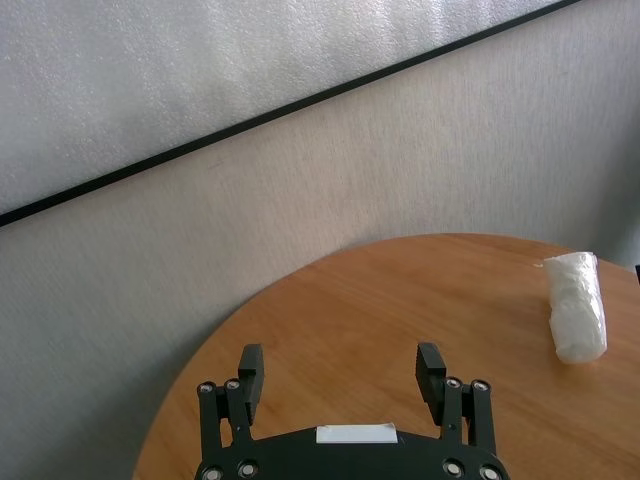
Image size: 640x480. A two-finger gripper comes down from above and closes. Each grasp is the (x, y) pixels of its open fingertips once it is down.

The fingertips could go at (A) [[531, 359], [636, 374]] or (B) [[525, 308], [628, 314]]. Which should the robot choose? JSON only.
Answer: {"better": "B", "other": "slips"}

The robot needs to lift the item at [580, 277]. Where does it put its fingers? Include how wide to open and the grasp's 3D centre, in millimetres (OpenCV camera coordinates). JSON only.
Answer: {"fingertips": [[538, 306], [612, 312]], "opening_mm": 64, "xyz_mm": [266, 67, 401]}

